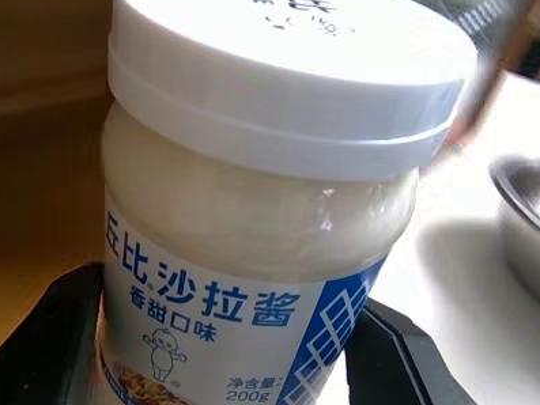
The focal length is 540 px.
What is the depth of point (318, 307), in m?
0.082
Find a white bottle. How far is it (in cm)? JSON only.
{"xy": [287, 95], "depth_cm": 5.9}
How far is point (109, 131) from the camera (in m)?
0.082
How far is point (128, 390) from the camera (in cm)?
10.4
